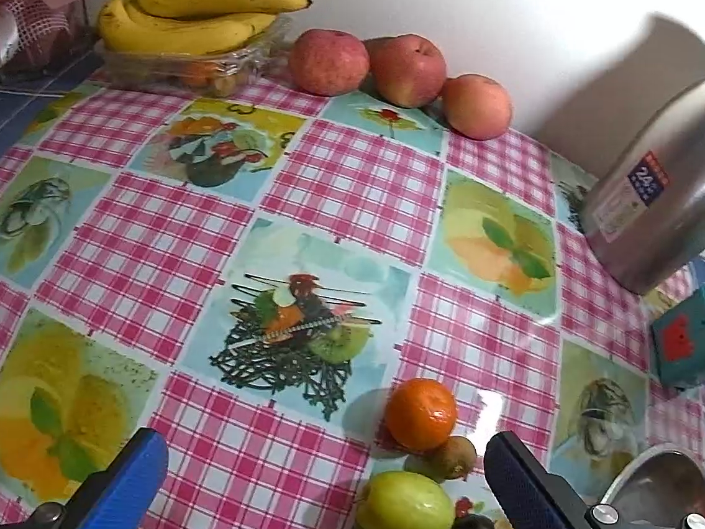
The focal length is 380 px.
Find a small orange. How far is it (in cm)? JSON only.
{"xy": [421, 409], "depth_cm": 18.4}
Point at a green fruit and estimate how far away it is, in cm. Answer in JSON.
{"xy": [404, 508], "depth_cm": 16.0}
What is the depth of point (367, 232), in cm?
26.2
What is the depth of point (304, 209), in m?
0.263
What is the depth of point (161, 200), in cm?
25.3
